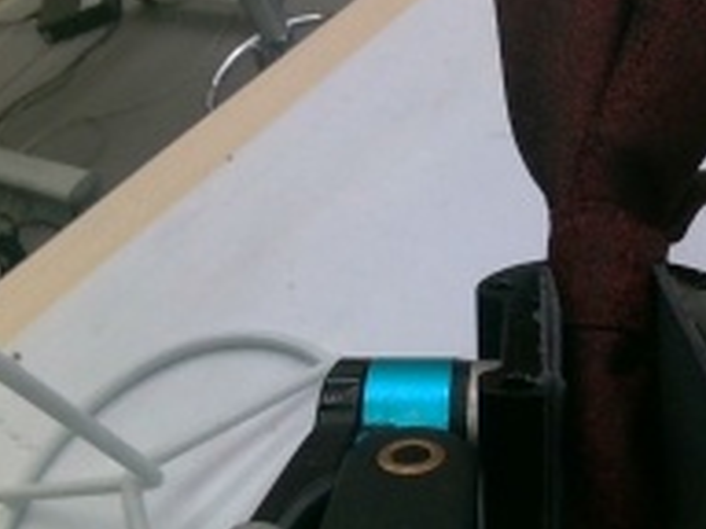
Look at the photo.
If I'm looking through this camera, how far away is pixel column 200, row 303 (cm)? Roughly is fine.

34

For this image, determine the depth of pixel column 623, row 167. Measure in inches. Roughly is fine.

4

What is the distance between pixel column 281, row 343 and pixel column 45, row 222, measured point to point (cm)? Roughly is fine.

149

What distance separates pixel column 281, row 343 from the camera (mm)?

303

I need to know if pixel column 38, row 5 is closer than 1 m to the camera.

nope

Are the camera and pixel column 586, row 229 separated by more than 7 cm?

yep

